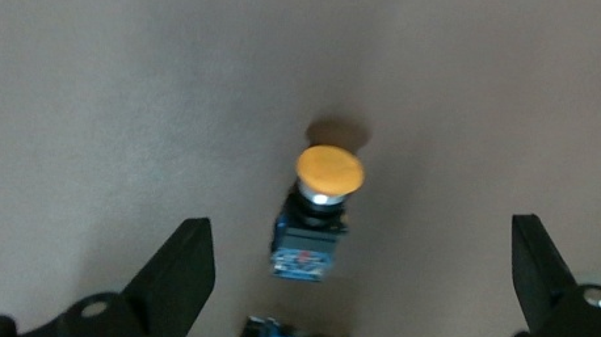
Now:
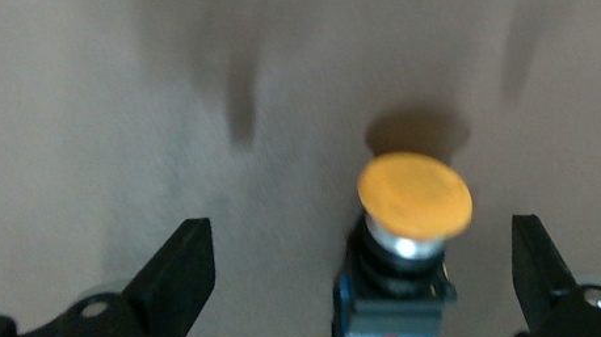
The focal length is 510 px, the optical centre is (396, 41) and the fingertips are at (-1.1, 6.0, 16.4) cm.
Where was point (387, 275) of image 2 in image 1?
[308, 215]
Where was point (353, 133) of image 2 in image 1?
[298, 130]
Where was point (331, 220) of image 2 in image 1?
[278, 181]
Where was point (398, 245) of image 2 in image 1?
[316, 198]
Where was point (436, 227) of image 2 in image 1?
[340, 190]
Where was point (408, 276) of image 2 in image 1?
[320, 216]
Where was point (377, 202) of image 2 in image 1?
[307, 173]
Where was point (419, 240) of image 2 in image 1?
[329, 196]
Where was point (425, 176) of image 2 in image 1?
[338, 160]
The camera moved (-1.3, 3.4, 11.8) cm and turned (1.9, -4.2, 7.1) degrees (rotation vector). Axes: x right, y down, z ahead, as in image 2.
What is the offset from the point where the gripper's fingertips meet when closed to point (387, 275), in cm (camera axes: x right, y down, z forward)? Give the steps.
In image 1: (308, 215)
Lens distortion: small
Corrected for the turn = (308, 215) rotated by (-1.9, 4.2, -7.1) degrees = (368, 240)
Shift in y = 240 − 275 = -35 px
Pixels from centre = 240 − 41 = 199 px
Depth = (focal length × move down − pixels from centre × move ahead) ÷ shift = (510 × 3.4 − 199 × 11.8) ÷ (-35) = (1734 − 2348.2) ÷ (-35) = -614.2 ÷ (-35) = 17.5 cm
Right of the camera = (x − centre x) × depth ÷ focal length = (387 − 396) × 17.5 ÷ 510 = -0.3 cm
Down from the camera = (y − centre y) × depth ÷ focal length = (275 − 41) × 17.5 ÷ 510 = 8.0 cm
Offset = (right, down, depth) − fingertips = (-0.3, 8.0, 17.5) − (-1.1, 6.0, 16.4) = (0.8, 2.0, 1.1) cm
Is that point where the fingertips would close? no
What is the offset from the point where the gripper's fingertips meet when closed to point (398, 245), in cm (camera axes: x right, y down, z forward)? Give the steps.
In image 1: (316, 198)
Lens distortion: small
Corrected for the turn = (316, 198) rotated by (-1.9, 4.2, -7.1) degrees = (374, 222)
Shift in x = 374 − 398 = -24 px
Pixels from centre = 374 − 396 = -22 px
Depth = (focal length × move right − pixels from centre × move ahead) ÷ shift = (510 × (-1.3) − (-22) × 11.8) ÷ (-24) = (-663 − (-259.6)) ÷ (-24) = -403.4 ÷ (-24) = 16.8 cm
Right of the camera = (x − centre x) × depth ÷ focal length = (398 − 396) × 16.8 ÷ 510 = 0.1 cm
Down from the camera = (y − centre y) × depth ÷ focal length = (245 − 41) × 16.8 ÷ 510 = 6.7 cm
Offset = (right, down, depth) − fingertips = (0.1, 6.7, 16.8) − (-1.1, 6.0, 16.4) = (1.2, 0.7, 0.4) cm
Is that point where the fingertips would close? yes
